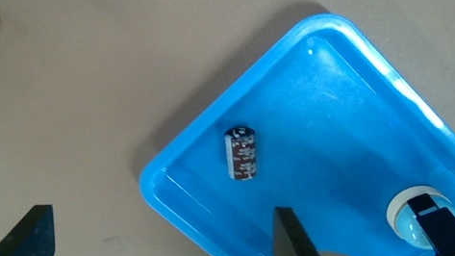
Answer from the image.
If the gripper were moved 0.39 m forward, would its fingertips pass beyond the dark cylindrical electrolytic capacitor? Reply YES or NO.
YES
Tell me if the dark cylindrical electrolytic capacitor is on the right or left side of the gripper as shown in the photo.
right
